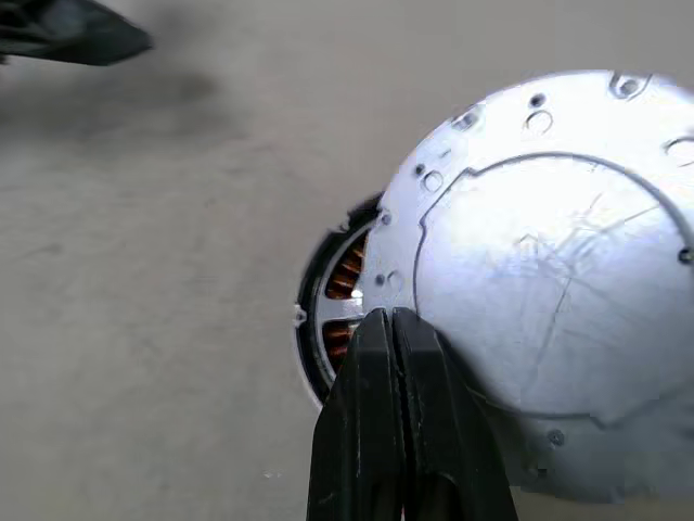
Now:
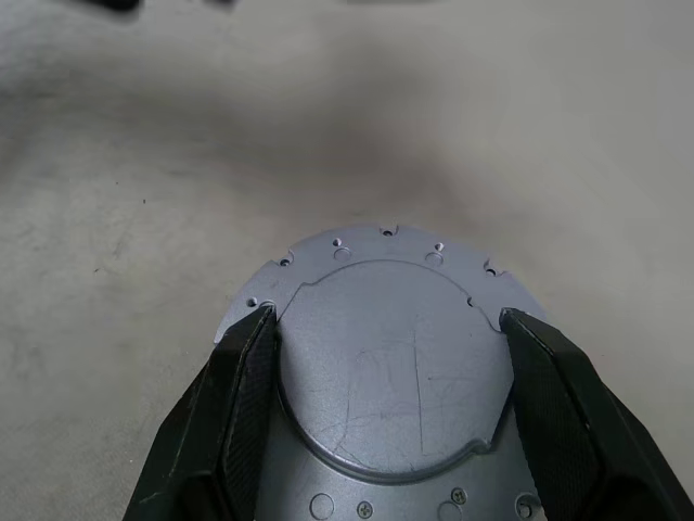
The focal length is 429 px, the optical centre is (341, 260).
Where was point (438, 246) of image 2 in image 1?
moved
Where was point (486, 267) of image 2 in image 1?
moved
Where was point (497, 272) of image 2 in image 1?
moved
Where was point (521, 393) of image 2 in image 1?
on the gripper
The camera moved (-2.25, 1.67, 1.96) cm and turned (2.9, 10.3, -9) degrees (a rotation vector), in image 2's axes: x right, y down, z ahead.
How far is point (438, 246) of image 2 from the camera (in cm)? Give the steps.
In image 1: it moved, so can't triangulate
Depth by eye ≈ 11.7 cm
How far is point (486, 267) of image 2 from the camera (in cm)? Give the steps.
In image 1: it moved, so can't triangulate
Depth by eye ≈ 11.3 cm
